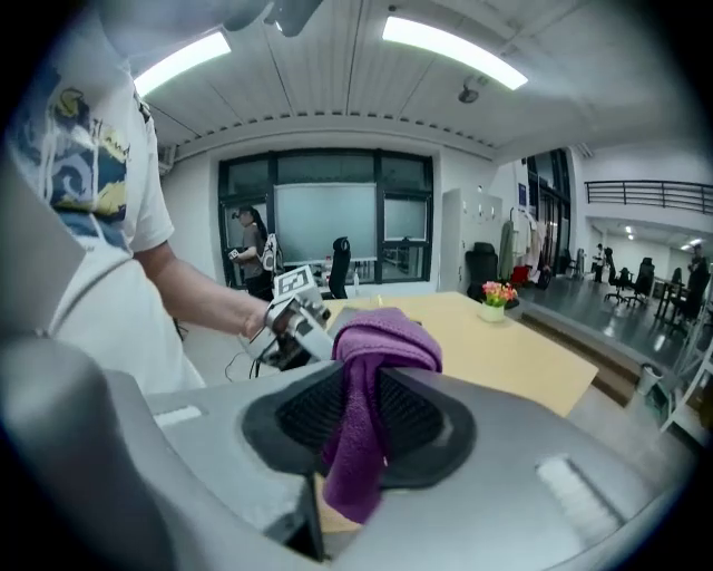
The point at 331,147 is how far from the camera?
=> 214.1 cm
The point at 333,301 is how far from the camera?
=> 102.7 cm
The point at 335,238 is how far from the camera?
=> 250.2 cm
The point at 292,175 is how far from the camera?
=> 221.6 cm
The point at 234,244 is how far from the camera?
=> 227.7 cm
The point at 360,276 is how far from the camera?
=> 272.9 cm
